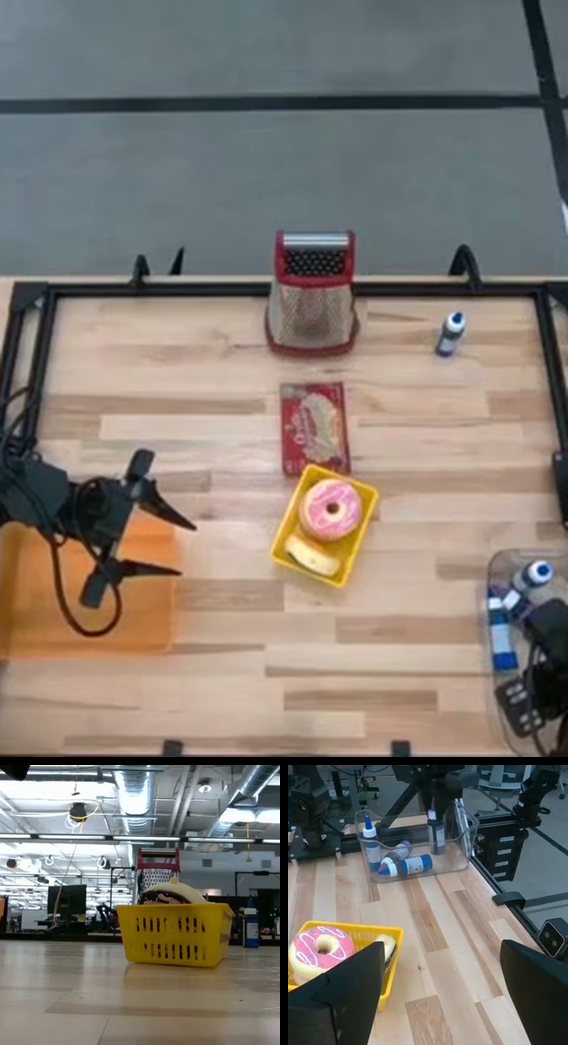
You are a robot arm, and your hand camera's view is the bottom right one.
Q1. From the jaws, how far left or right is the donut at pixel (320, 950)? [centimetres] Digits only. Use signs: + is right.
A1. -15

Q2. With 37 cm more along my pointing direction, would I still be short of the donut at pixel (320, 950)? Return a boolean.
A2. false

